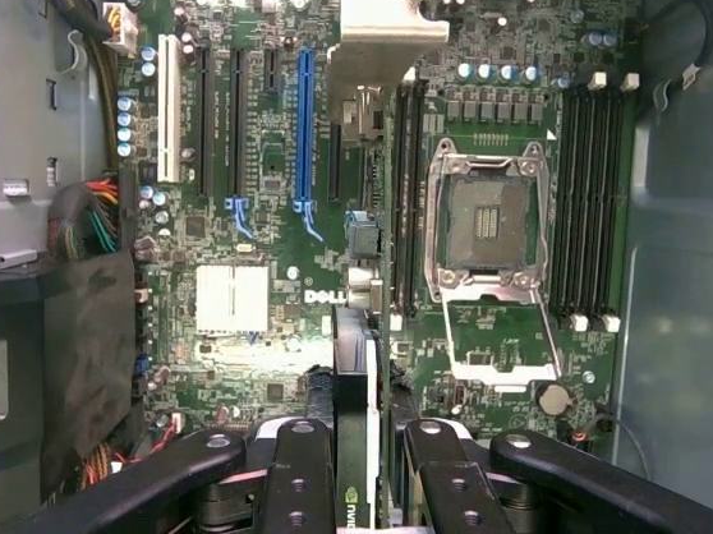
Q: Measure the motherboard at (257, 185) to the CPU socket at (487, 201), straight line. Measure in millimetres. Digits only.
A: 144
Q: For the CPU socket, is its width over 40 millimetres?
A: Yes.
